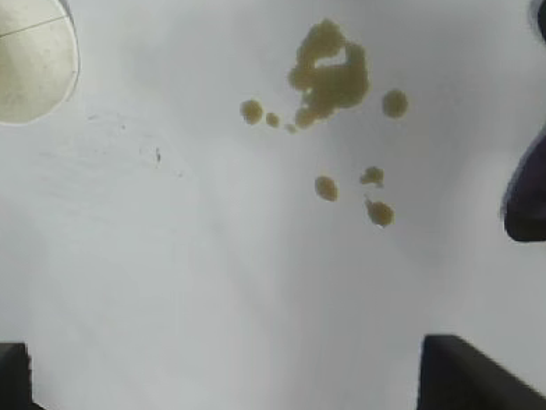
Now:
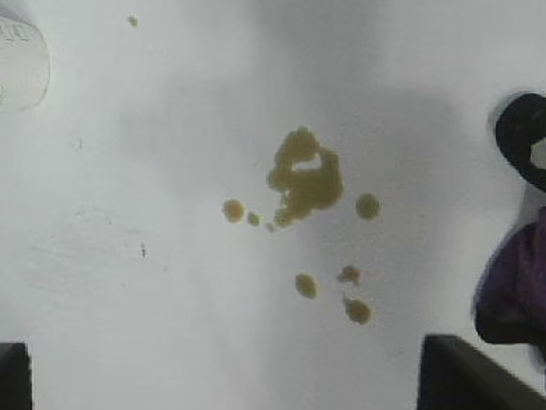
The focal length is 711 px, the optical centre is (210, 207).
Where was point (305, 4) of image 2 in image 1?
out of view
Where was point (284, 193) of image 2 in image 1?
[306, 92]
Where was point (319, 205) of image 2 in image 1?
[343, 104]
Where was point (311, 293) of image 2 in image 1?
[331, 196]
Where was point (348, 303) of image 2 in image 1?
[370, 205]
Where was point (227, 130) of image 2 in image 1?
[246, 25]
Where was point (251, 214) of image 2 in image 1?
[270, 114]
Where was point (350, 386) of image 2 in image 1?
[370, 290]
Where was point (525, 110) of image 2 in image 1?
out of view
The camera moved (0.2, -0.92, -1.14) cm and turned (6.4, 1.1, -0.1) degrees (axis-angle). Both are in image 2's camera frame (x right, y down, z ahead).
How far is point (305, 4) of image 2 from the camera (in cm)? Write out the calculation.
Match in image 1: out of view, so can't triangulate
Depth ~ 32.9 cm
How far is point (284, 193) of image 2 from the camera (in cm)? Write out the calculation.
Match in image 1: (306, 92)
Lens distortion: small
With the camera's turn undone = (306, 92) rotated by (-6.4, -1.1, 0.1) degrees = (291, 173)
Parallax in y = 173 - 193 = -20 px
Pixels from centre = 173 - 207 = -34 px
Depth = (focal length * move down - pixels from centre * move ahead) / parallax = (711 * (-0.92) - (-34) * (-1.14)) / (-20) = (-654.12 - 38.76) / (-20) = -692.88 / (-20) = 34.6 cm
